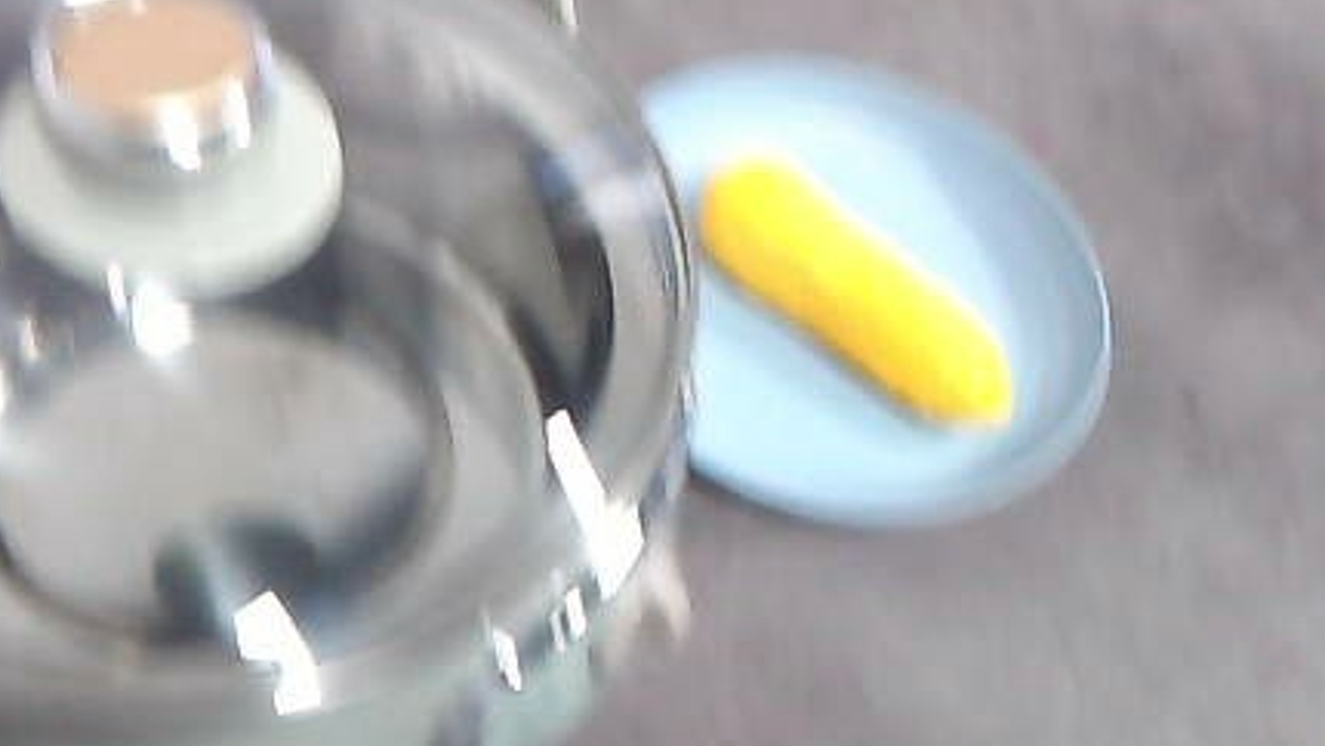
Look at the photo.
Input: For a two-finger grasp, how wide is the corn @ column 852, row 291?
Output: 4.1 cm
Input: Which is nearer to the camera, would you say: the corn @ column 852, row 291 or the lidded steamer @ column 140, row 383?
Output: the lidded steamer
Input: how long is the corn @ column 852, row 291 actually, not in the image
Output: 13.5 cm
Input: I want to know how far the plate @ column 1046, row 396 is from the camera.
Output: 49.0 cm
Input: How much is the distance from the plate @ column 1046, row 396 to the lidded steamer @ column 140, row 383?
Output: 30.2 cm
